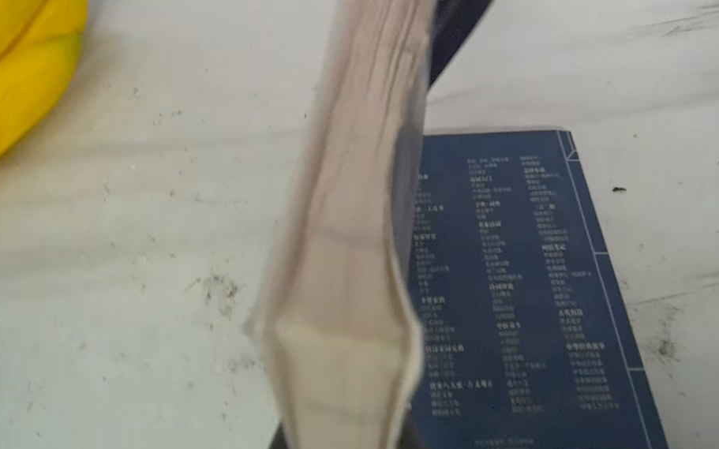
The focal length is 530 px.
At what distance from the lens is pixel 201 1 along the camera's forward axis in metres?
0.353

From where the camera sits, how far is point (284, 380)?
0.239 ft

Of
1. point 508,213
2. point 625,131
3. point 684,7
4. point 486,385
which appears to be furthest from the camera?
point 684,7

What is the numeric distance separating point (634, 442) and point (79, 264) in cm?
26.9

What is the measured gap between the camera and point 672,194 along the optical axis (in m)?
0.288

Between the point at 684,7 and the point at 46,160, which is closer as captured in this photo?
the point at 46,160

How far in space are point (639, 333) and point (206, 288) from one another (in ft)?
0.679

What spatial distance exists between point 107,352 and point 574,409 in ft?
0.691

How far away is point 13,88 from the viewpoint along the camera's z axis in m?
0.264

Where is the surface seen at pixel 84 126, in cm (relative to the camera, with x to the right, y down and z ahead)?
(-16.8, -5.6, 31.5)

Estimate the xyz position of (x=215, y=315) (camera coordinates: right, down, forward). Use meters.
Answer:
(-0.071, 0.040, 0.269)

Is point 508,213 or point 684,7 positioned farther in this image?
point 684,7

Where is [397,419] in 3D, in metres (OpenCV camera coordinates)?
(0.005, 0.023, 0.074)

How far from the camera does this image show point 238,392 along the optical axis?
255 millimetres

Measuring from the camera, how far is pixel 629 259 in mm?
275

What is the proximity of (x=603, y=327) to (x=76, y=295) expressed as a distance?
25.3 centimetres

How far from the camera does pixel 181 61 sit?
1.091ft

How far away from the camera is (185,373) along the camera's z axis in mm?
259

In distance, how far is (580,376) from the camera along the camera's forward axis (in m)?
0.245

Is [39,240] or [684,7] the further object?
[684,7]

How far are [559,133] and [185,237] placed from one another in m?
0.209

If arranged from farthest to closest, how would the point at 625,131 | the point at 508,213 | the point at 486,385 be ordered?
the point at 625,131 → the point at 508,213 → the point at 486,385

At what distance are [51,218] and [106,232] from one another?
35mm
